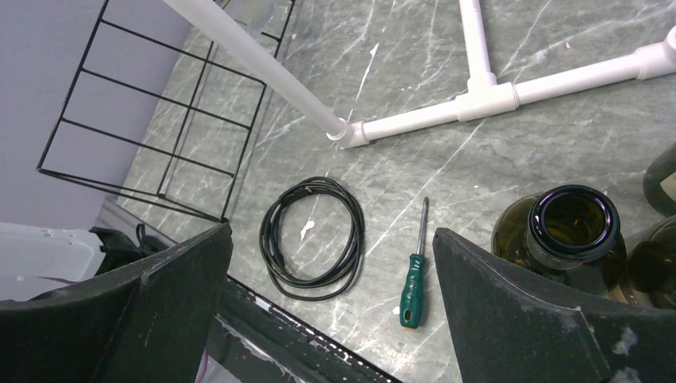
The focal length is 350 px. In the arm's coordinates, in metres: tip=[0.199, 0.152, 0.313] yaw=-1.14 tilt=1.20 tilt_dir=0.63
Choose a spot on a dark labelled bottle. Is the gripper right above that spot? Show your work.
Dark labelled bottle: at (651, 267)
Spot straight below the gripper: (461, 270)
Offset right in the picture ≈ 0.133 m
Offset up in the picture ≈ -0.012 m
Picture right, in the arm's axes = (cos(yaw), sin(yaw)) = (cos(-1.14), sin(-1.14)) = (0.418, -0.909)
Picture up, in the arm's axes = (-sin(yaw), cos(yaw)) = (0.909, 0.418)
Move = offset right × picture right + offset up × picture up = 0.133 × (0.418, -0.909) + (-0.012) × (0.909, 0.418) = (0.045, -0.126) m
Goal = tip + move = (0.199, 0.152) + (0.045, -0.126) = (0.244, 0.026) m
Length of the move = √(0.045² + (-0.126)²) = 0.134 m
Lined up (within 0.02 m)? 0.134 ≥ 0.02, so no
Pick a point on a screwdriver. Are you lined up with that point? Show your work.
Screwdriver: at (411, 302)
Spot straight below the gripper: (461, 270)
Offset right in the picture ≈ -0.055 m
Offset up in the picture ≈ -0.036 m
Picture right, in the arm's axes = (cos(yaw), sin(yaw)) = (cos(-1.14), sin(-1.14)) = (0.418, -0.909)
Picture up, in the arm's axes = (-sin(yaw), cos(yaw)) = (0.909, 0.418)
Move = offset right × picture right + offset up × picture up = -0.055 × (0.418, -0.909) + (-0.036) × (0.909, 0.418) = (-0.056, 0.035) m
Goal = tip + move = (0.199, 0.152) + (-0.056, 0.035) = (0.143, 0.187) m
Length of the move = √((-0.056)² + 0.035²) = 0.066 m
Lined up (within 0.02 m)? 0.066 ≥ 0.02, so no
